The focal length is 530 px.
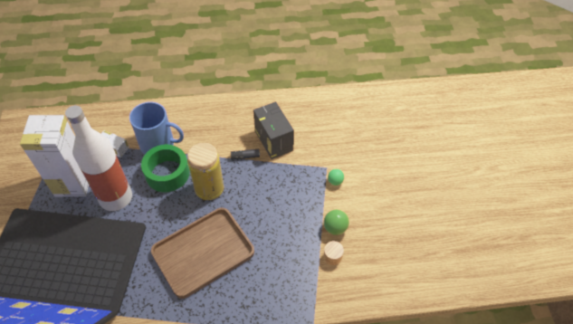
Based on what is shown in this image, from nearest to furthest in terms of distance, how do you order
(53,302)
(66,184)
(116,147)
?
(53,302), (66,184), (116,147)

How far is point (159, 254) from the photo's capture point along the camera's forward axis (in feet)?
3.79

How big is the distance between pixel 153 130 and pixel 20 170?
34.5 cm

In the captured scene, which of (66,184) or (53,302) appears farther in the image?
(66,184)

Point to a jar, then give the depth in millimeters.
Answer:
(205, 171), 1138 millimeters

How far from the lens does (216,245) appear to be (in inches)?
45.98

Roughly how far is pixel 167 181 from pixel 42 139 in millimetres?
270

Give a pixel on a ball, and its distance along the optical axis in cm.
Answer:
(336,222), 114.7 cm

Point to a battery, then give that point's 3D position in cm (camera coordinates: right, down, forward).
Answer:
(244, 154), at (-10.0, -1.9, 129.1)

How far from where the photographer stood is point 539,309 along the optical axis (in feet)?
6.06

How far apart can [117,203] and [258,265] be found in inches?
13.71

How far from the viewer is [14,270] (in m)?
1.12

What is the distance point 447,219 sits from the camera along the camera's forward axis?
3.978 ft

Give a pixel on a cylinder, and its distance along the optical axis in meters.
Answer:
(333, 252), 1.127 meters

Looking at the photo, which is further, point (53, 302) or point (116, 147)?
point (116, 147)

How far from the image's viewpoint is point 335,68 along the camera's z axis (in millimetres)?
2516

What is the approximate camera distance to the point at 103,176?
1.11m

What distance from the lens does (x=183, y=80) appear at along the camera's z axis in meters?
2.46

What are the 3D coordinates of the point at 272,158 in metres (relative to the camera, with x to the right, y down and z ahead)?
(-0.033, -0.008, 1.305)

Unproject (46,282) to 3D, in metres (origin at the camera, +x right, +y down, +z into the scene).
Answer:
(-0.493, 0.249, 1.107)

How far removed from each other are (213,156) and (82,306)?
399 mm
